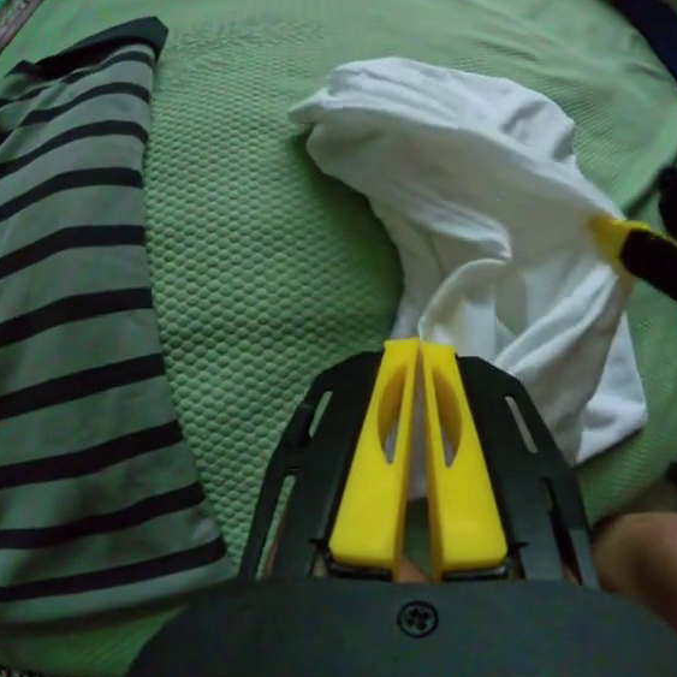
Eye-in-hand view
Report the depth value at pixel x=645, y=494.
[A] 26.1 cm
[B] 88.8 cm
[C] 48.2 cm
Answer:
A
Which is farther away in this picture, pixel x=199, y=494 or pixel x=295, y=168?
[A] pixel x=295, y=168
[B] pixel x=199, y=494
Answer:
A
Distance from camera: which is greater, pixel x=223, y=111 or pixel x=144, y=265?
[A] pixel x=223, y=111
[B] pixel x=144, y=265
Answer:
A
